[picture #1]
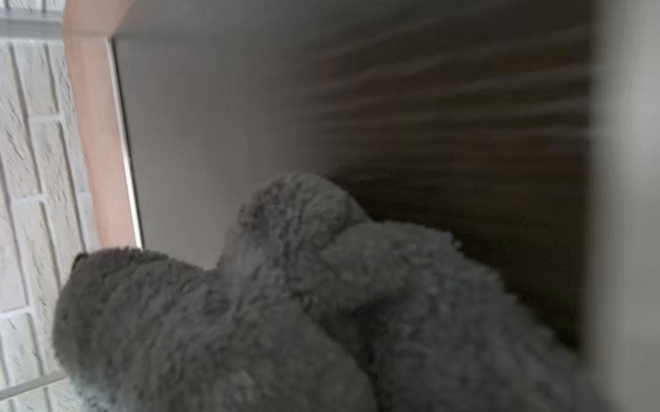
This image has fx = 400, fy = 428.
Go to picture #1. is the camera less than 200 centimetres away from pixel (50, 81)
Yes.

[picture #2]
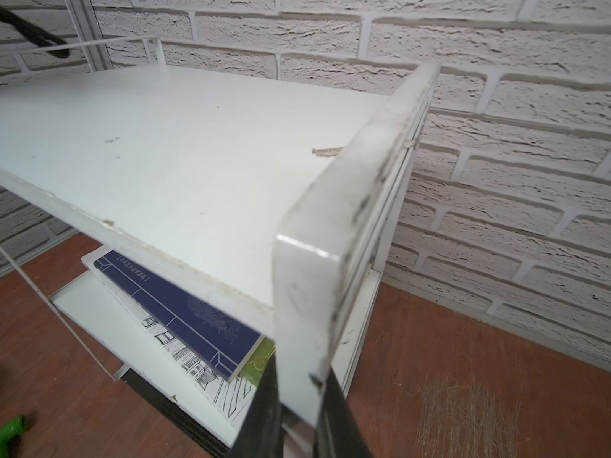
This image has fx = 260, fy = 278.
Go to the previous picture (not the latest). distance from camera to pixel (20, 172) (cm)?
61.2 centimetres.

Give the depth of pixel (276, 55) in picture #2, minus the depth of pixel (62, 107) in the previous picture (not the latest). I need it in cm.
-21.5 centimetres.

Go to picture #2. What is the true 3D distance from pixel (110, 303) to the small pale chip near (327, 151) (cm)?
33.1 centimetres.

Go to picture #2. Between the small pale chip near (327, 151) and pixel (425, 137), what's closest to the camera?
The small pale chip near (327, 151).

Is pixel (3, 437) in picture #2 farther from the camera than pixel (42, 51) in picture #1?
No.

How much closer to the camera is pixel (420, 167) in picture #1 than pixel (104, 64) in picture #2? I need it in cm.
52.1 centimetres.

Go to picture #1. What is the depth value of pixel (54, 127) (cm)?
62.8 centimetres.

